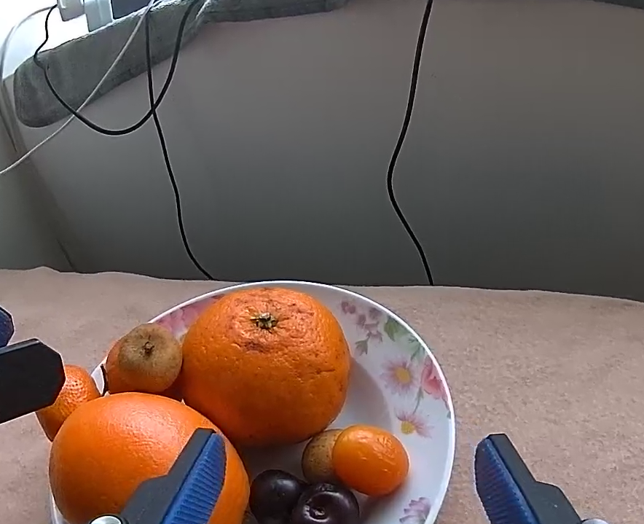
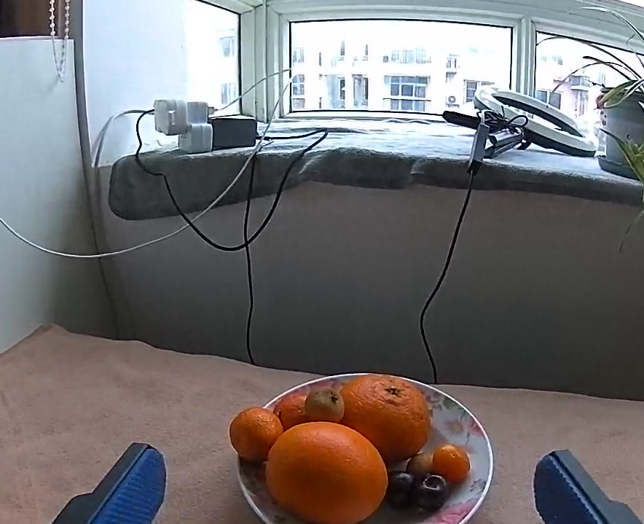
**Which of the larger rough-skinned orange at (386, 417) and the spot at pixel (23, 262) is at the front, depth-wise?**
larger rough-skinned orange at (386, 417)

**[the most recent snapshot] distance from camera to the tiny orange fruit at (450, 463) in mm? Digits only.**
262

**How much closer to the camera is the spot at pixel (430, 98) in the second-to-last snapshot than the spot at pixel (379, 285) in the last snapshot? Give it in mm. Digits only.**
203

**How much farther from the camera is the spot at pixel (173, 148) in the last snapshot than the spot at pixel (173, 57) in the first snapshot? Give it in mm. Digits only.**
277

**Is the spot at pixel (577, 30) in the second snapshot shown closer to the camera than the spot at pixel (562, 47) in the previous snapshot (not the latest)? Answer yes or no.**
no

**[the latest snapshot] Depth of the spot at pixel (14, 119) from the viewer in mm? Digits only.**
451

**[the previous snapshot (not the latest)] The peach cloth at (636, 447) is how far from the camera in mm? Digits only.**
152

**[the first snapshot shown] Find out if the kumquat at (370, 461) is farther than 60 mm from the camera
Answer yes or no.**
yes

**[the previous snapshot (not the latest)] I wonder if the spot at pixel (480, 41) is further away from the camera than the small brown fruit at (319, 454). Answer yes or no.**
yes

